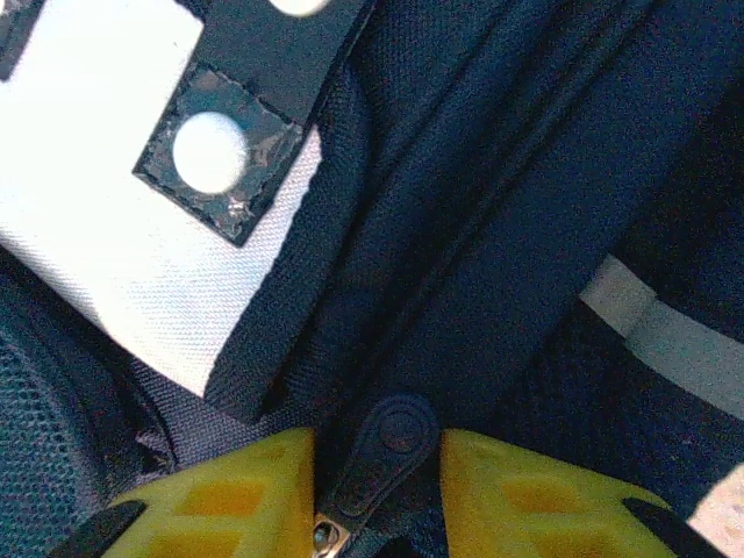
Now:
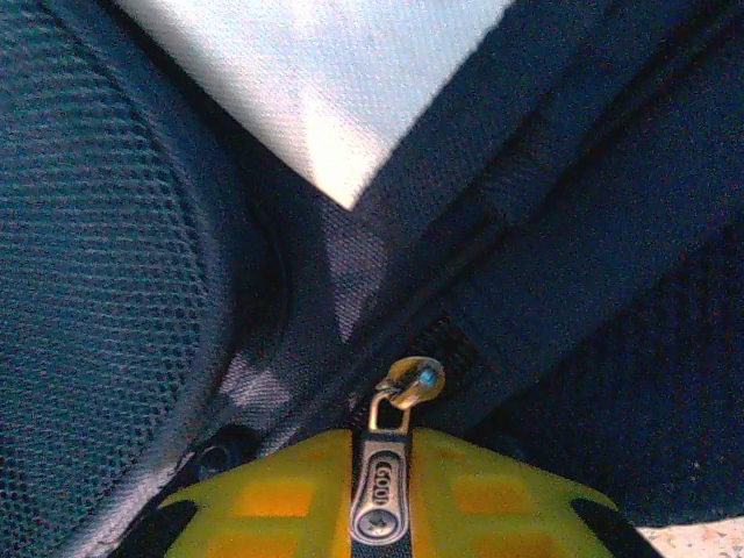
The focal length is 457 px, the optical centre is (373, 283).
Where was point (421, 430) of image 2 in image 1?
on the gripper
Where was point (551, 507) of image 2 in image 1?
on the gripper
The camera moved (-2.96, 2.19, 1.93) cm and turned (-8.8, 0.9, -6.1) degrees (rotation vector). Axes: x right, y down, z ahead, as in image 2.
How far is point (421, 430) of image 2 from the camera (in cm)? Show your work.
Match in image 1: it moves with the camera, so can't triangulate
Depth by eye ≈ 8.6 cm
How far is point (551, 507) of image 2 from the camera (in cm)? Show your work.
Match in image 1: it moves with the camera, so can't triangulate
Depth by eye ≈ 6.1 cm
